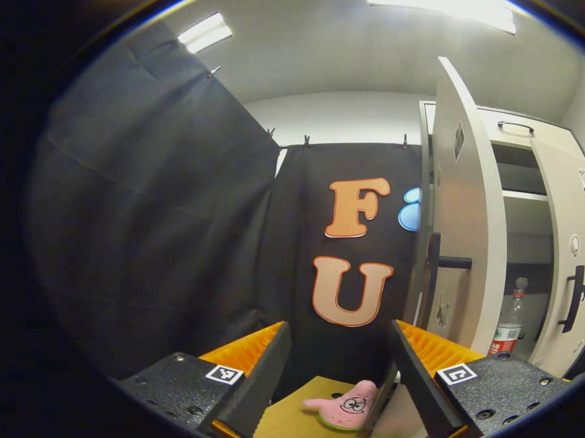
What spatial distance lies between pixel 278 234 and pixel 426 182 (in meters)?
0.75

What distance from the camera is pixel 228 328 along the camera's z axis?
71.3 cm

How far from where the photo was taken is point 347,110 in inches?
56.82

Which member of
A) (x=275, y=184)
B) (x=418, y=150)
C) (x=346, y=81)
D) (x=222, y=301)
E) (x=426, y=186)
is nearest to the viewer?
(x=426, y=186)

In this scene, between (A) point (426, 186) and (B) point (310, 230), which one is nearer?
(A) point (426, 186)

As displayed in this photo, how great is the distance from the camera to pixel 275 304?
0.88 m

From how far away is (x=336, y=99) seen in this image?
60.31 inches

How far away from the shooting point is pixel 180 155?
23.01 inches

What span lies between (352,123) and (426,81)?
807mm

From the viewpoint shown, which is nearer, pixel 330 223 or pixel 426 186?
pixel 426 186

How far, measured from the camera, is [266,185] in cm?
108.0

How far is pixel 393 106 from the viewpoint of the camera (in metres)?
1.27

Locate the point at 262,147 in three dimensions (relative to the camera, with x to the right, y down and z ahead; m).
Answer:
(-0.171, -0.417, 1.053)

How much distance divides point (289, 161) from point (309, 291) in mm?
807

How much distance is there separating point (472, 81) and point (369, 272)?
178.5cm

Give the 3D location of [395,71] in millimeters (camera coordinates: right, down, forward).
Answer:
(731, -1394, 1168)

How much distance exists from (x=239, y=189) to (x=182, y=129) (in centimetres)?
38.8

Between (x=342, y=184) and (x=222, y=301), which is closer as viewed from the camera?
(x=222, y=301)

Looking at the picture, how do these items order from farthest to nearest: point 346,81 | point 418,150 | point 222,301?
point 346,81 > point 418,150 > point 222,301

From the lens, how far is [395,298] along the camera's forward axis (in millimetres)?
702

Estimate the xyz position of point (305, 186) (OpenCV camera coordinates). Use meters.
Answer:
(0.062, -0.189, 1.089)

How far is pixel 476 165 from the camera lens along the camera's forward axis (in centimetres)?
10.5

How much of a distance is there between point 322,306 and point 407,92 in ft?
6.32
